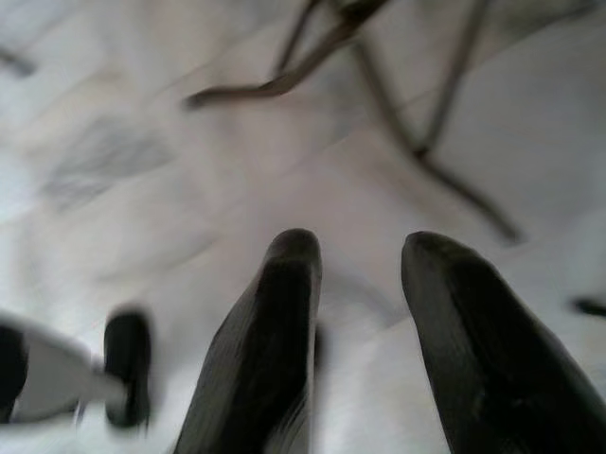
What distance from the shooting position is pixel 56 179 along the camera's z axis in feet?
2.530

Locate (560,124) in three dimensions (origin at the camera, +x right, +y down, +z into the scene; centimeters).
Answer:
(55.7, -21.2, 82.3)

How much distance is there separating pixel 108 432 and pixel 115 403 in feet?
0.455

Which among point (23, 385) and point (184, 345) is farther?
point (184, 345)

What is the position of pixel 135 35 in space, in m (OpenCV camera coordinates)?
(-0.365, -0.411, 0.837)

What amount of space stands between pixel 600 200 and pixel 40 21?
1.267 metres

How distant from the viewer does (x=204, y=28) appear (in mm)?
826

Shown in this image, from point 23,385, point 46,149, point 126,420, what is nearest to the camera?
point 23,385

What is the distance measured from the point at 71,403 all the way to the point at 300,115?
1.942 feet

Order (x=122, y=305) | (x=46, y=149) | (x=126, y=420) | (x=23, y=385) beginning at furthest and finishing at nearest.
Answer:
(x=46, y=149), (x=122, y=305), (x=126, y=420), (x=23, y=385)

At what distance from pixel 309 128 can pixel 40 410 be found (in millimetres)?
597

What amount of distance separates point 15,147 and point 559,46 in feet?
3.912

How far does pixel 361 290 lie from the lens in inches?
25.57

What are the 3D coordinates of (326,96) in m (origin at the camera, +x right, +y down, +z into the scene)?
(0.048, -0.252, 0.766)

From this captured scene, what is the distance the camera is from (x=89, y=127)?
2.621ft

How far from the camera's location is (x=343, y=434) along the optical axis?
1.994 feet

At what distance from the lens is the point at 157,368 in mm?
647

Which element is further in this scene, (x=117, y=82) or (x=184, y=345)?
(x=117, y=82)

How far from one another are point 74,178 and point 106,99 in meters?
0.183

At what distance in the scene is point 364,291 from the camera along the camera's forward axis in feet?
2.128

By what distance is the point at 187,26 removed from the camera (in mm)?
831

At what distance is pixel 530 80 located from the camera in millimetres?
829

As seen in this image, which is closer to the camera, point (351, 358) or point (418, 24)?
point (351, 358)
